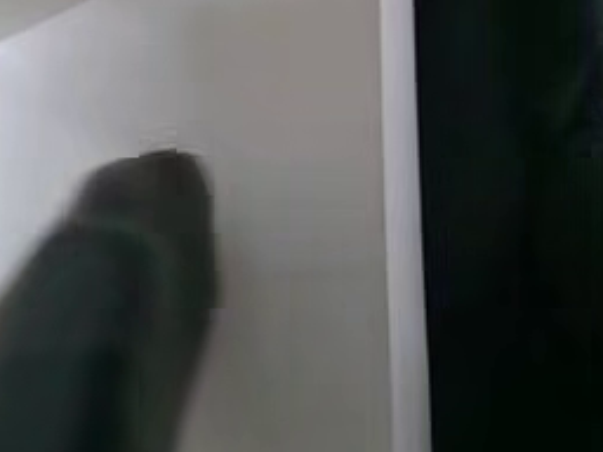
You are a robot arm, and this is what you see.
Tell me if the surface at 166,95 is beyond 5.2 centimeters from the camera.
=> Yes
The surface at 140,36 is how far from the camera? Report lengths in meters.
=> 0.116 meters
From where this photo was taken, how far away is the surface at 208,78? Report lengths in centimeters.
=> 11.3 centimeters
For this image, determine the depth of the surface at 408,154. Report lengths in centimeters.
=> 7.5 centimeters
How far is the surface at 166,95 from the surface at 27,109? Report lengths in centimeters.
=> 2.9 centimeters
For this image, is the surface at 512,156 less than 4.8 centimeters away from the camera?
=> No
